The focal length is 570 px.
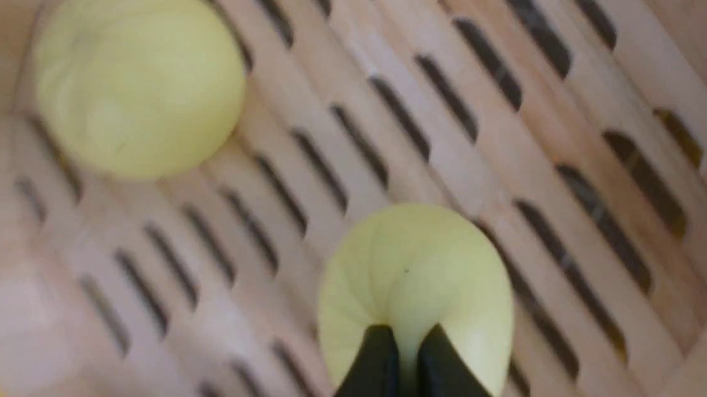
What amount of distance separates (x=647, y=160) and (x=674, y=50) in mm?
28

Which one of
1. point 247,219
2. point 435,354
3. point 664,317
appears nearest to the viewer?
point 435,354

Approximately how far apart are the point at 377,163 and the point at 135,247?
0.255 feet

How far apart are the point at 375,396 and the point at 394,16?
107 mm

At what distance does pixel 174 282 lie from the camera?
0.569ft

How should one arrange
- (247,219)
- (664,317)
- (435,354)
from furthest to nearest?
1. (247,219)
2. (664,317)
3. (435,354)

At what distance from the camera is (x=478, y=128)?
153mm

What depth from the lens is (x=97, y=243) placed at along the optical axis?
17.8 centimetres

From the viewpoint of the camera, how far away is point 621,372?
0.14m

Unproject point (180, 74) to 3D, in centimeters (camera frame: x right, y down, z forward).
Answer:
(-4.4, -3.1, 14.9)

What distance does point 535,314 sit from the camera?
149 millimetres

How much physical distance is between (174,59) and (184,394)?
98 millimetres

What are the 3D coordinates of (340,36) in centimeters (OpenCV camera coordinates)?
(-0.3, -4.4, 16.0)

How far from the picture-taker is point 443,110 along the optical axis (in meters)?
0.15

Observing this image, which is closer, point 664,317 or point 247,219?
point 664,317

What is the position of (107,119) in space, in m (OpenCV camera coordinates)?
(-0.061, -0.020, 0.147)

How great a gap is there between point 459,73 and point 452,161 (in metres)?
0.02

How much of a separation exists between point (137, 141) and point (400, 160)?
0.224 feet

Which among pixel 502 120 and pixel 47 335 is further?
pixel 47 335

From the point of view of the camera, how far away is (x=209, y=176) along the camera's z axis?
0.555ft

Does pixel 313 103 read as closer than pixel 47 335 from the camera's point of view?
Yes

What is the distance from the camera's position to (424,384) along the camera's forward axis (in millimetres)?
92

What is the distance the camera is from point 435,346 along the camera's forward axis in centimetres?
10.1
